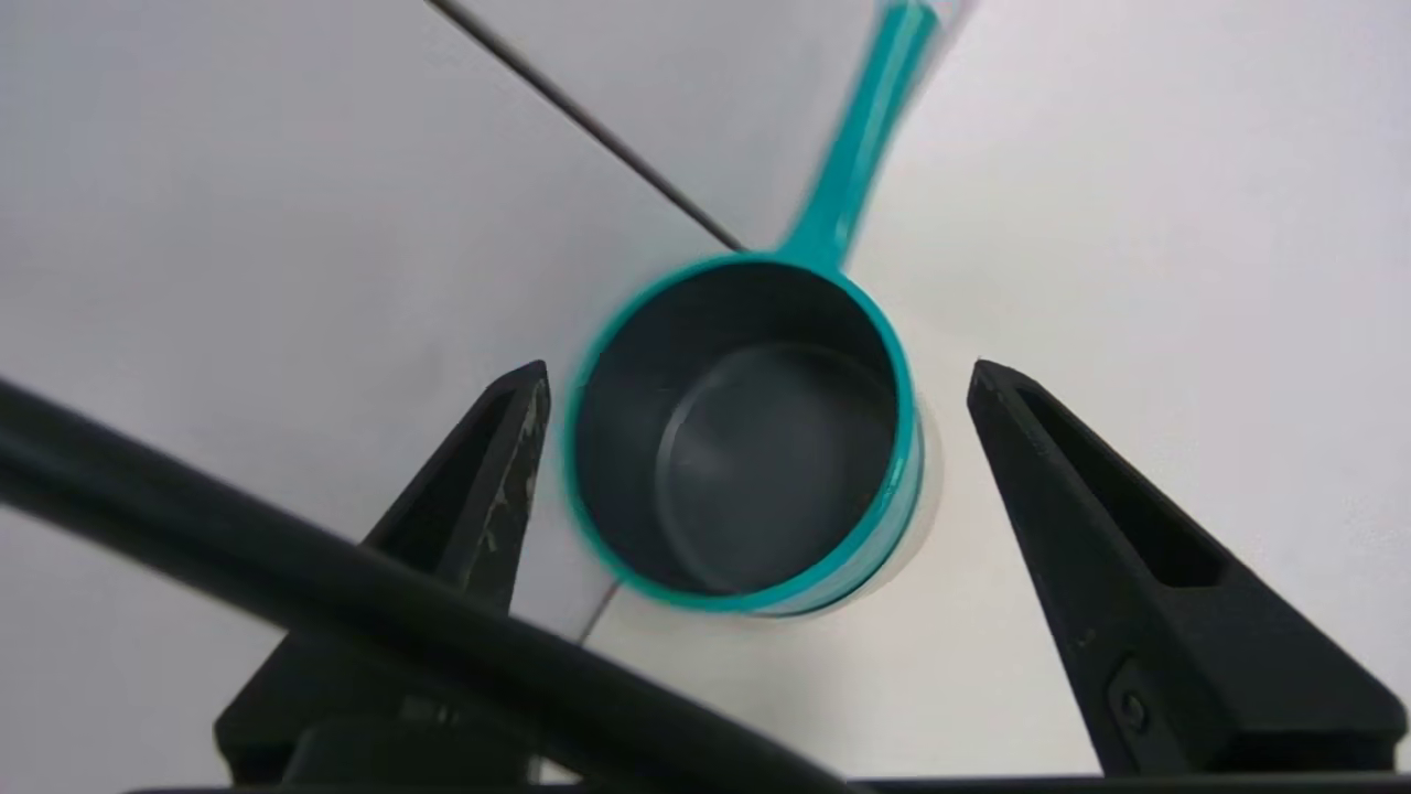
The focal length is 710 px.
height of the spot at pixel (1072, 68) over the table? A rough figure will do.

It's 0 cm up.

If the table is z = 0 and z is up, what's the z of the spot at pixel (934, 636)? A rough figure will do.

Its height is 0 cm.

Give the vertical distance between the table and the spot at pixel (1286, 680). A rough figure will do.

It's 21 cm up.

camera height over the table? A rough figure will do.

It's 30 cm up.

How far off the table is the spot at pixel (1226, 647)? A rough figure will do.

It's 21 cm up.

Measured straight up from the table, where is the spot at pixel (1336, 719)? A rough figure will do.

Its height is 21 cm.

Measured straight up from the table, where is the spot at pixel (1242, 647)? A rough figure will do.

Its height is 21 cm.

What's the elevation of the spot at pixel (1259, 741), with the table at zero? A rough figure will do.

It's 21 cm up.

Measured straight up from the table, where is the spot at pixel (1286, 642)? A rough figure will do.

Its height is 20 cm.

